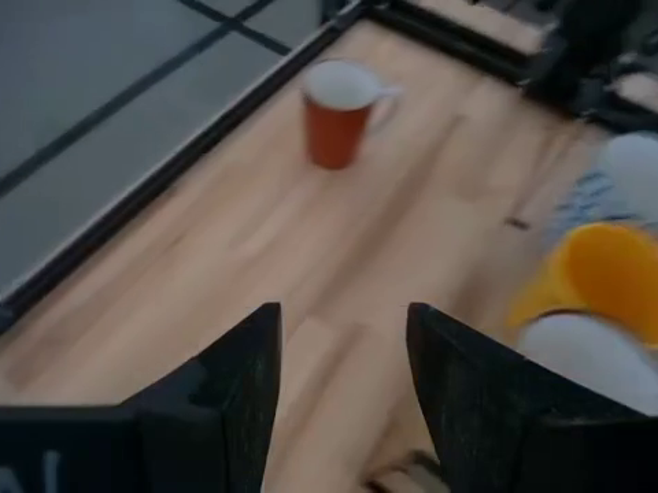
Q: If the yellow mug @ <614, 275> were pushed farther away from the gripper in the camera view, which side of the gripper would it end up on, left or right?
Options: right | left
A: right
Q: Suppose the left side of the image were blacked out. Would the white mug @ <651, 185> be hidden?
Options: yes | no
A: no
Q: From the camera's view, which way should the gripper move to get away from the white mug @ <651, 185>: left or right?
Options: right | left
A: left
